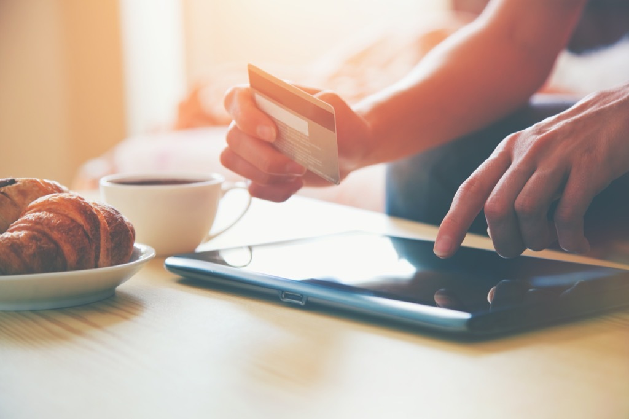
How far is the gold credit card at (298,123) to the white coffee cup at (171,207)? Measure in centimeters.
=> ~11.3 cm
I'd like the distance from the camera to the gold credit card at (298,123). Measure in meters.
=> 0.647 m or so.
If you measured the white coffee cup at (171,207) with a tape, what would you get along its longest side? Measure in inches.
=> Somewhere around 3.9 in.
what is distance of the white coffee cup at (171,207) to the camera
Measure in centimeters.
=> Roughly 69.0 cm from the viewpoint.
